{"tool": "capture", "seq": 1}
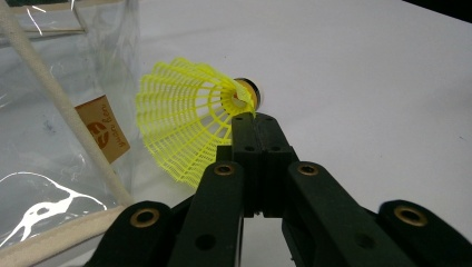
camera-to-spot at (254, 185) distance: 79 mm.
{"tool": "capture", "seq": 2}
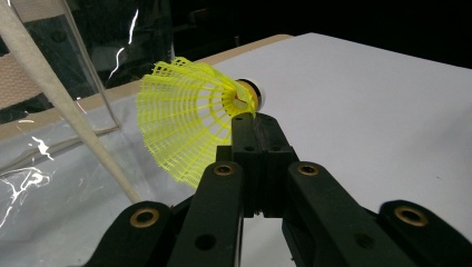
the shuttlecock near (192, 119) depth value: 146 mm.
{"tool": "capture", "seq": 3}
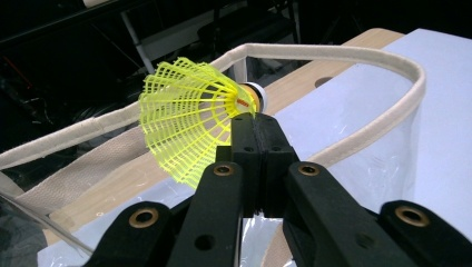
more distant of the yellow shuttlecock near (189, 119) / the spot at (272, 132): The yellow shuttlecock near (189, 119).
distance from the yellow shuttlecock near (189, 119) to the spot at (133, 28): 1396 mm.
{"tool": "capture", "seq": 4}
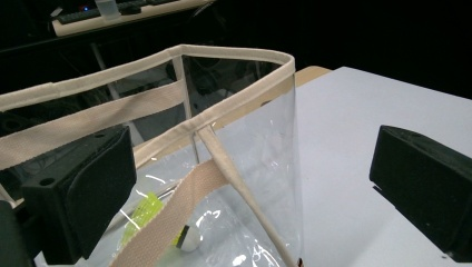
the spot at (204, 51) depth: 239 mm.
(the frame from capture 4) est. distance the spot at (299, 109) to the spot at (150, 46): 1262 mm.
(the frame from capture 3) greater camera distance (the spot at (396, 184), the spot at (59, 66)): The spot at (59, 66).
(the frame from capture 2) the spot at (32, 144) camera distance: 287 mm.
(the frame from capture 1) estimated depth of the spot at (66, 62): 219 mm.
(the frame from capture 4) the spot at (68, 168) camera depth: 62 mm.
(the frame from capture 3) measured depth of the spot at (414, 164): 309 mm.
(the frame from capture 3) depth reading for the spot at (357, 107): 395 mm.
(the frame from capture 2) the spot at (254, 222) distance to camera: 204 mm.
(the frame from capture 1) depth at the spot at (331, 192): 63 mm.
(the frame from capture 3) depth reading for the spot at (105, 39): 1430 mm.
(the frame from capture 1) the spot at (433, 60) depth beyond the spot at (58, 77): 65 mm.
